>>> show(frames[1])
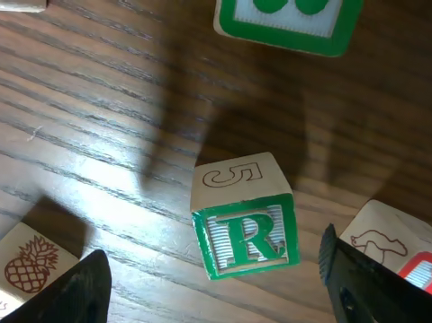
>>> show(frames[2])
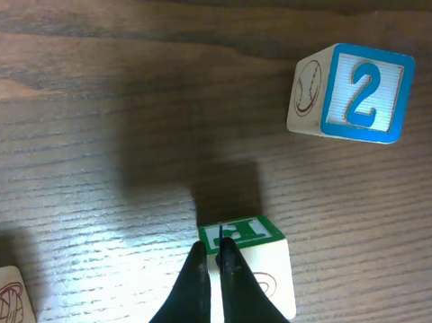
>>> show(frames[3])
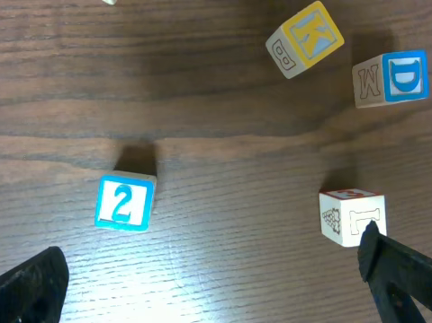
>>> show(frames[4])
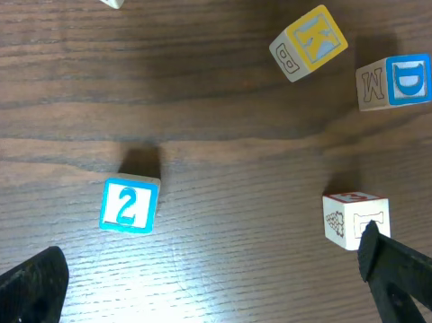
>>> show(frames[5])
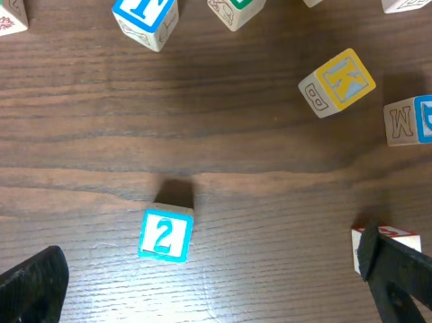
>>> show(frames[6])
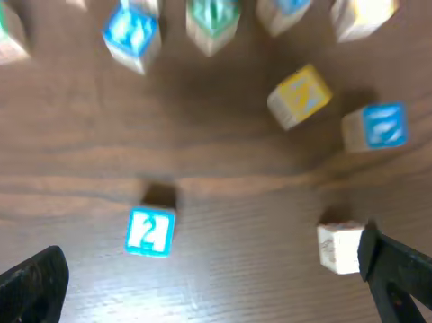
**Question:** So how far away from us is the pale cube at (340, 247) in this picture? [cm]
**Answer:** Its depth is about 21.0 centimeters.

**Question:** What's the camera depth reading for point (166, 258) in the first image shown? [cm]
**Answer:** 12.8 centimeters or so.

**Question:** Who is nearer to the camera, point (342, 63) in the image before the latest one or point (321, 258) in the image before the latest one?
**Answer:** point (342, 63) in the image before the latest one

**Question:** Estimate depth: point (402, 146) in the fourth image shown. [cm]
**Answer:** 21.8 centimeters from the camera.

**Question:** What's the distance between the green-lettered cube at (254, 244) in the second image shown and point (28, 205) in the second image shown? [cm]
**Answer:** About 9.0 centimeters.

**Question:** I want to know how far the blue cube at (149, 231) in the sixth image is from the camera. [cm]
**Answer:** Estimated at 19.6 centimeters.

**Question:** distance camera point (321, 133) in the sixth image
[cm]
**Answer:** Depth: 24.6 centimeters.

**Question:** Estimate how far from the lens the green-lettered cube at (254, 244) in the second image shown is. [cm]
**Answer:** Its depth is about 10.2 centimeters.

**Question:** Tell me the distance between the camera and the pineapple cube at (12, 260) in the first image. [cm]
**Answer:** The pineapple cube at (12, 260) in the first image sits about 10.2 centimeters away.

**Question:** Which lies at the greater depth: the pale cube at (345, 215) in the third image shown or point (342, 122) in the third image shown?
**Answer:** Probably point (342, 122) in the third image shown.

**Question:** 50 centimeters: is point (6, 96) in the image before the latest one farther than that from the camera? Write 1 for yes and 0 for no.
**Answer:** 0

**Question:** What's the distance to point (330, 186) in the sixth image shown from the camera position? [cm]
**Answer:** 24.3 centimeters, roughly.

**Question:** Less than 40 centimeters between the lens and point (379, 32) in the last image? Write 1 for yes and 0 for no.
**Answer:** 1

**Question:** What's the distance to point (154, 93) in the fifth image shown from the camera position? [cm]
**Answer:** 20.4 centimeters from the camera.

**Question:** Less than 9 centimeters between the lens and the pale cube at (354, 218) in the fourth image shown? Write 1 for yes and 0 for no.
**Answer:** 0

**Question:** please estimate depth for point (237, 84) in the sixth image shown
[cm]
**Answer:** The camera is 24.1 centimeters from point (237, 84) in the sixth image shown.

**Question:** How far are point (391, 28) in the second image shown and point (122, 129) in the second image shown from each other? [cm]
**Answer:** It's about 12.2 centimeters.

